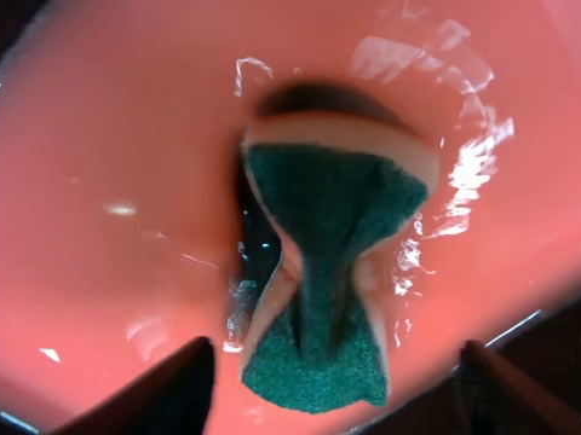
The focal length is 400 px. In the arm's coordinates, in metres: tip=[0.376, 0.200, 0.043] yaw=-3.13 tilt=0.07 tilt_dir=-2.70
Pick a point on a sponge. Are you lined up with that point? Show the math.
Sponge: pixel (339, 195)
Spot straight below the gripper: (329, 319)
Error right in the image ~ 0.002 m
Error up in the image ~ 0.036 m
Image right, in the arm's axes = (cos(yaw), sin(yaw)) = (cos(-3.13), sin(-3.13)) = (-1.000, -0.012)
Image up, in the arm's axes = (-sin(yaw), cos(yaw)) = (0.012, -1.000)
Move = error right * image right + error up * image up = 0.002 * (-1.000, -0.012) + 0.036 * (0.012, -1.000) = (-0.002, -0.036) m
New position = tip + move = (0.376, 0.200) + (-0.002, -0.036) = (0.374, 0.164) m
Length of the move = sqrt((-0.002)**2 + (-0.036)**2) = 0.036 m
Lined up (within 0.02 m)? 0.036 >= 0.02, so no
